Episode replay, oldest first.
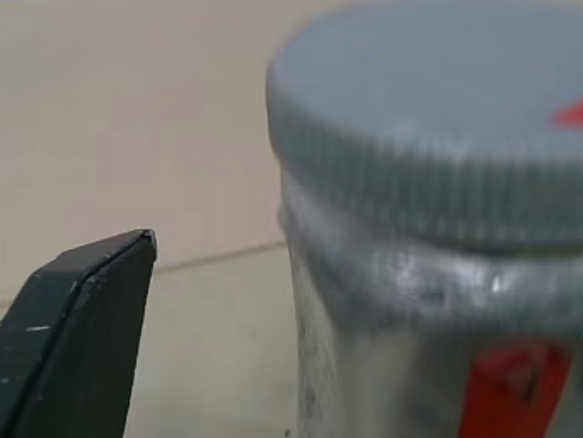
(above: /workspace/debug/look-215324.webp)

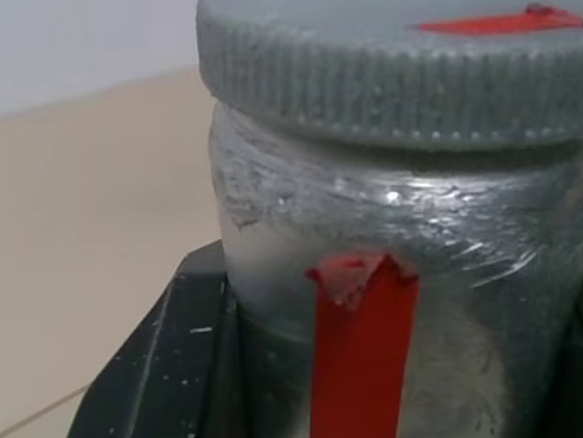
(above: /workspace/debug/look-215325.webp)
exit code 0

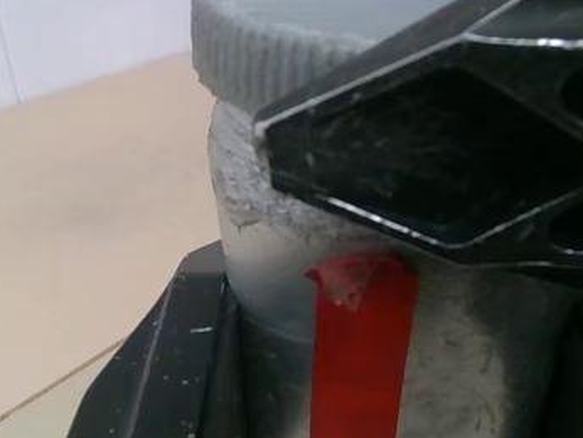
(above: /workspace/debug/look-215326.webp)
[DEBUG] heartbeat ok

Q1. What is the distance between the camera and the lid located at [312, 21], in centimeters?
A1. 5.9

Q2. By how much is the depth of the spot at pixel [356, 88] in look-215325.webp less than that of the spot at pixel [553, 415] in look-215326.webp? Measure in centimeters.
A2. 2.1

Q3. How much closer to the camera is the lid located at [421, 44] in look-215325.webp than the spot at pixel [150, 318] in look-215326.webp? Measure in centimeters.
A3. 2.0

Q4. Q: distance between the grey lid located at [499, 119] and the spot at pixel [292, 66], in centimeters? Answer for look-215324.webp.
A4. 2.0

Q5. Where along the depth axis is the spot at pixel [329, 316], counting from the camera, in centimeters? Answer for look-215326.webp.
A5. 6.4

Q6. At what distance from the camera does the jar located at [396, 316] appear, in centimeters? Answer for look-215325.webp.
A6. 6.1

